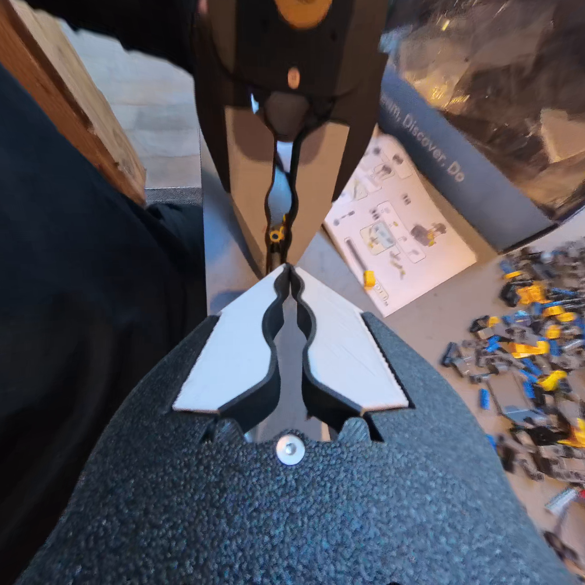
Between pixel x=346, y=35 and pixel x=481, y=214, the nearer to the camera turns out to be pixel x=346, y=35.
Pixel x=267, y=250 sits 165 mm from the camera.
The actual distance between pixel x=76, y=196 and pixel x=541, y=528 is close to 394 mm.
